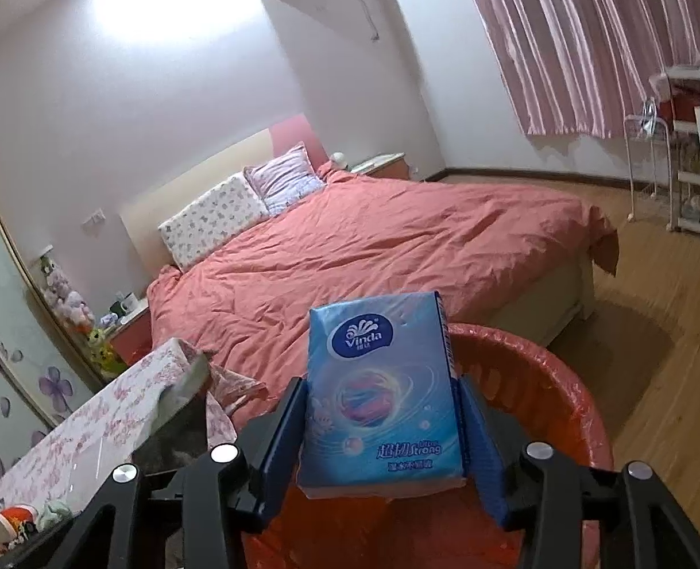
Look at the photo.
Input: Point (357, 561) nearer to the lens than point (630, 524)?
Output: No.
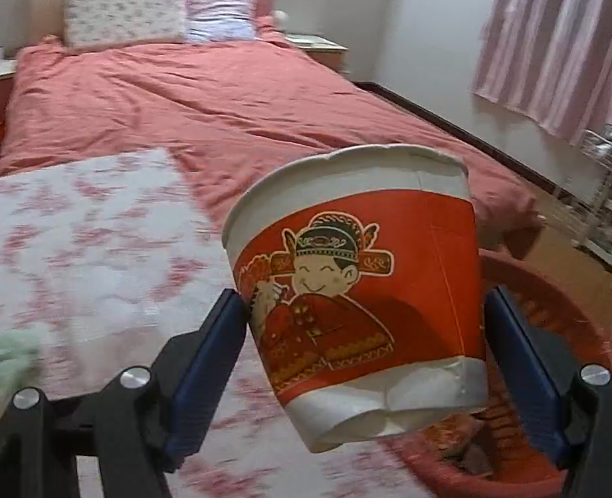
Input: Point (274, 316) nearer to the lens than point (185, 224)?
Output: Yes.
